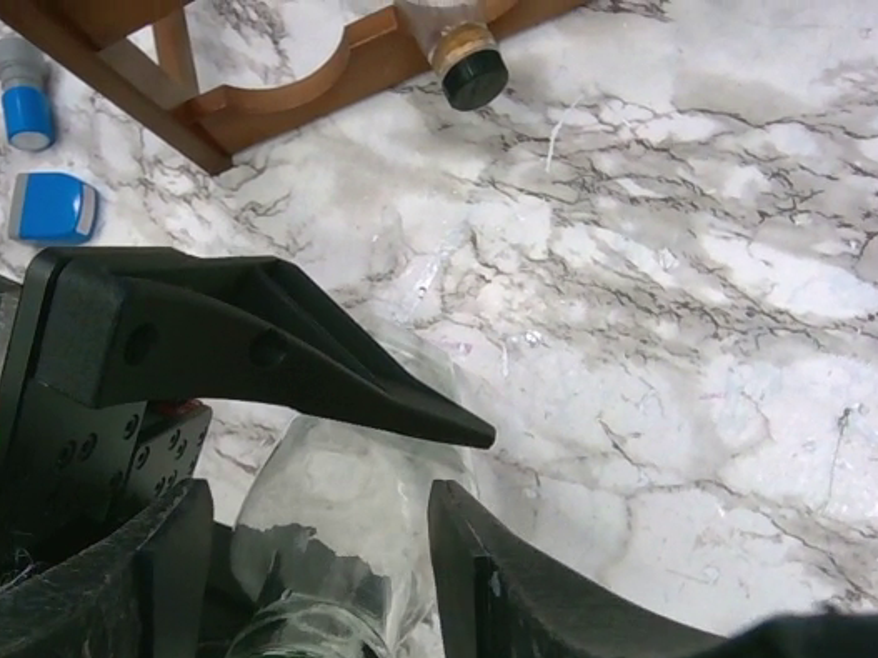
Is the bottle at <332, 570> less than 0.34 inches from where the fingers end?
No.

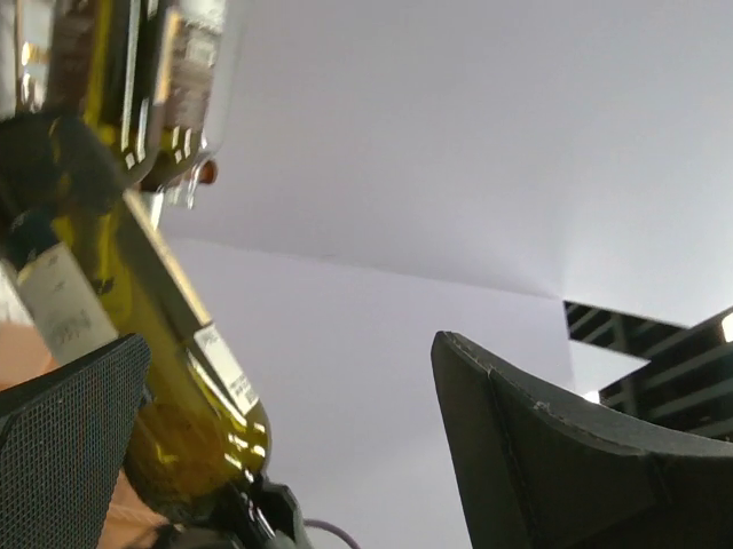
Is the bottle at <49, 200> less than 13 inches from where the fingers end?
Yes.

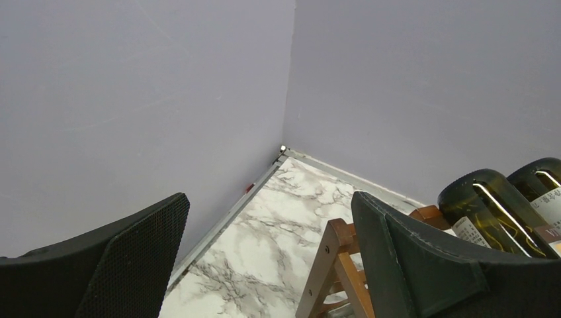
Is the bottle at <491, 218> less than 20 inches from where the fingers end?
Yes.

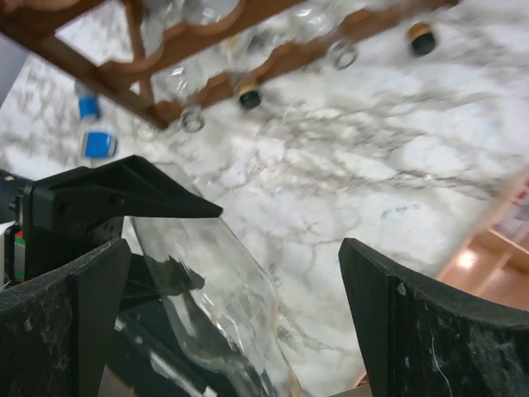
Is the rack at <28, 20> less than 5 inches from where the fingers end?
No.

